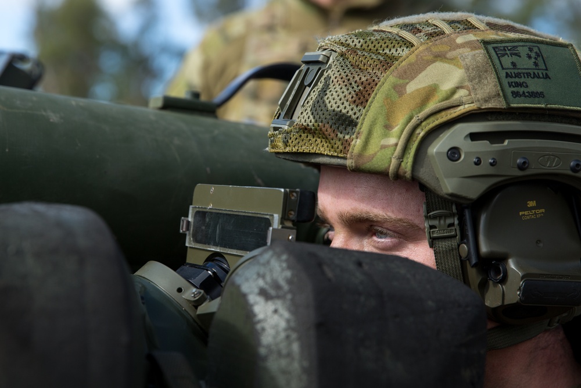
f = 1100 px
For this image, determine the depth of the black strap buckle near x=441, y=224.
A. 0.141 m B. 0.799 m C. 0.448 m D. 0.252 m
B.
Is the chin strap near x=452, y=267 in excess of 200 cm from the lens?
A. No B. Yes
A.
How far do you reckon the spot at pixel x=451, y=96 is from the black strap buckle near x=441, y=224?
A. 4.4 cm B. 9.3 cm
B.
